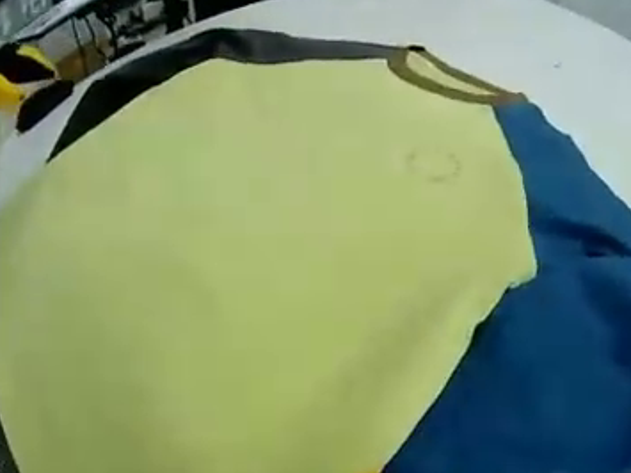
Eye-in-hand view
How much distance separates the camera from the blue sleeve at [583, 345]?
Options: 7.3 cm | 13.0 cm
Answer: 13.0 cm
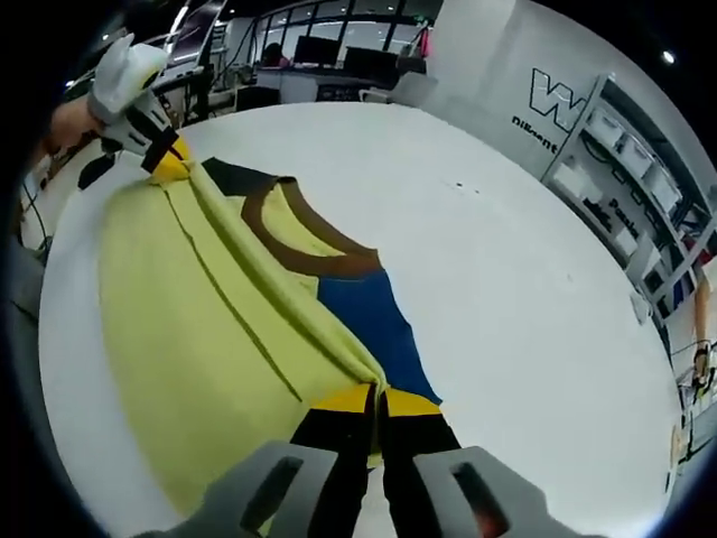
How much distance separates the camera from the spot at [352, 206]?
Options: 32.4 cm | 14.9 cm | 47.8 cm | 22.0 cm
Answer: 22.0 cm
